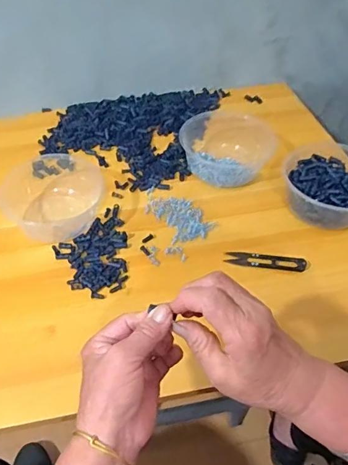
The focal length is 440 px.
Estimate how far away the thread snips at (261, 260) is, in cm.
56.7
